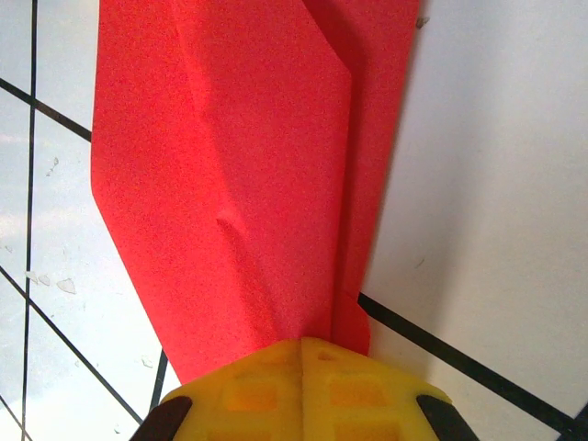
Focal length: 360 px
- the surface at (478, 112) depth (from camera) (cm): 6
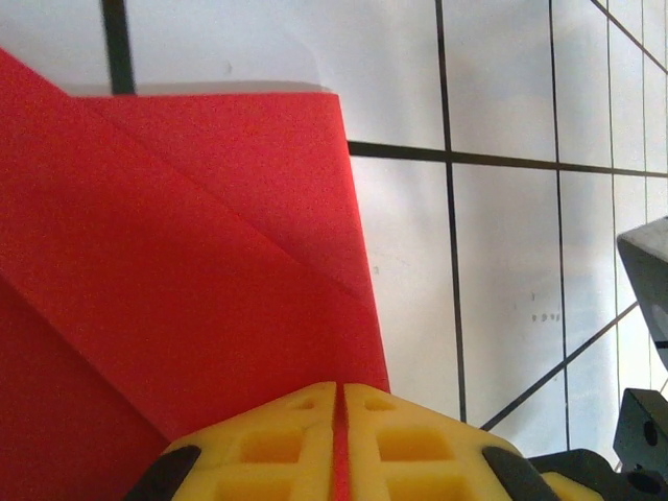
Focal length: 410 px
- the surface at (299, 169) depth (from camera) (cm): 9
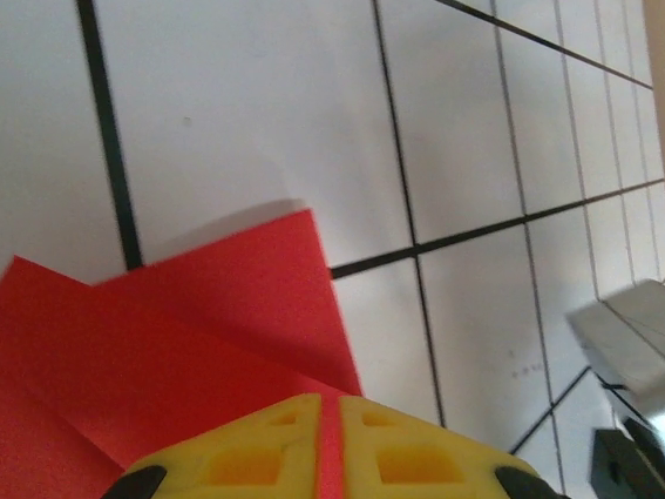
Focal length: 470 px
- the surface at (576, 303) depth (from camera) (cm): 28
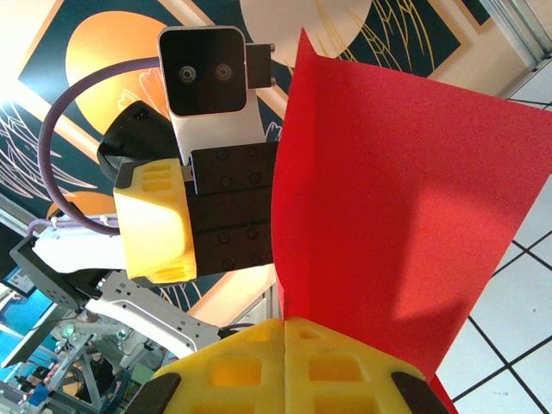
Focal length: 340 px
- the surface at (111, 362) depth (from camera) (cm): 339
